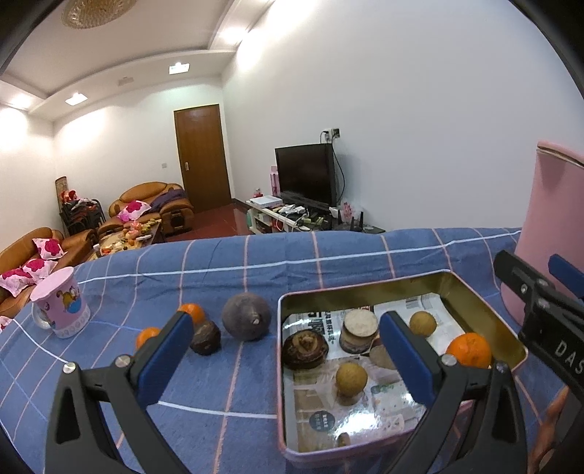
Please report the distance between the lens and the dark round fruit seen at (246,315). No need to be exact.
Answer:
Approximately 20 centimetres.
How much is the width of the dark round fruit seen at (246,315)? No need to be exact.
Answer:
It's about 5 centimetres across.
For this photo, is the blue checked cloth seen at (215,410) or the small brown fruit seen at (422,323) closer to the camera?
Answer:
The blue checked cloth is closer to the camera.
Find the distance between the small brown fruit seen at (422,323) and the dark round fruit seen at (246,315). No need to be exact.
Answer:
The distance is about 17 centimetres.
